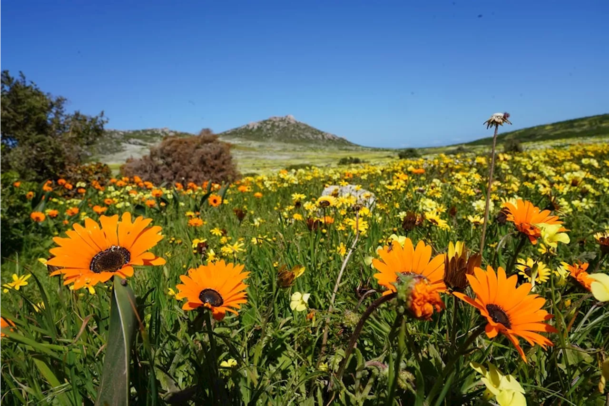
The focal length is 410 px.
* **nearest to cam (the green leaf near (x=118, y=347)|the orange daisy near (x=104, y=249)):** The green leaf
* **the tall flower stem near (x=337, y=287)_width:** 0.3 centimetres
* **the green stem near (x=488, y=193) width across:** 0.2 centimetres
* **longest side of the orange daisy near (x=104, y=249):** 8.0 centimetres
